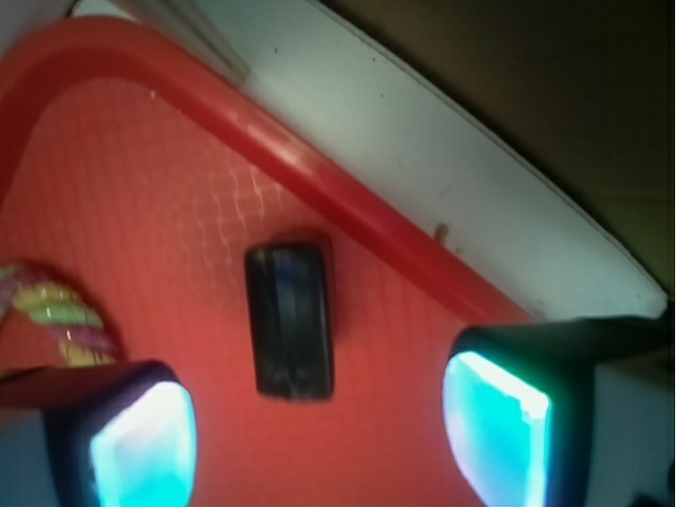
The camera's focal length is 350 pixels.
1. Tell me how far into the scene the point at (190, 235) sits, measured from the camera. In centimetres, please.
13.3 cm
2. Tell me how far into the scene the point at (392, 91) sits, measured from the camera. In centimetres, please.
12.4 cm
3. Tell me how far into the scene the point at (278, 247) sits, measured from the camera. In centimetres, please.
10.2 cm
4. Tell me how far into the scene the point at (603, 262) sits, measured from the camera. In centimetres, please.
13.3 cm
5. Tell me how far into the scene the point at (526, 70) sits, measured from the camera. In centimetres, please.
11.3 cm
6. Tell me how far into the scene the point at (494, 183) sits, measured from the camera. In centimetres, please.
12.9 cm
